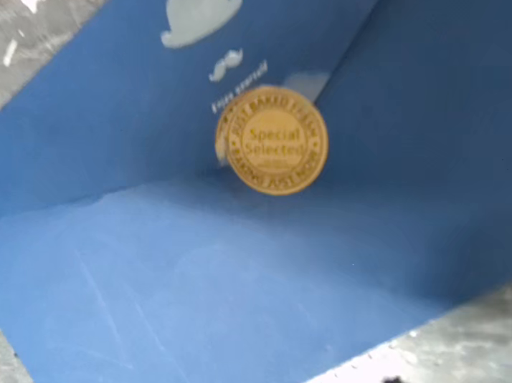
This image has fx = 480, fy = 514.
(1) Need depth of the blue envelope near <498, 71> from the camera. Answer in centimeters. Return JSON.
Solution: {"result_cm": 10.2}
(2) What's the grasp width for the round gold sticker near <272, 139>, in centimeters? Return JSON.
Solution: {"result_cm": 2.7}
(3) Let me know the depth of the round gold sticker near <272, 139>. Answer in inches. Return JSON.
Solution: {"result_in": 4.7}
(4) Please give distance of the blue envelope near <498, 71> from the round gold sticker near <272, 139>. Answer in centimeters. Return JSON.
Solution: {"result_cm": 5.0}
